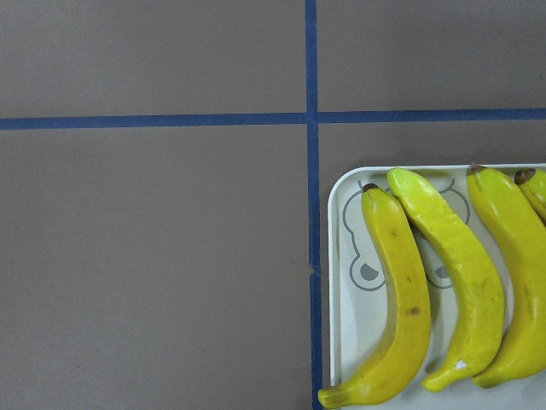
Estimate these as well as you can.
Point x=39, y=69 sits 34.7 centimeters from the camera.
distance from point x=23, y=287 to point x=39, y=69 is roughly 19.4 centimeters
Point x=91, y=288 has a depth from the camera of 35.6 centimeters.
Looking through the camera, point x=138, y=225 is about 35.4 centimeters away.
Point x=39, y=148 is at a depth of 35.0 centimeters.
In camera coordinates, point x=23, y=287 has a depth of 35.5 centimeters.
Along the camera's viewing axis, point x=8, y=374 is 35.8 centimeters out.
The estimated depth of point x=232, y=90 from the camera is 35.0 centimeters.
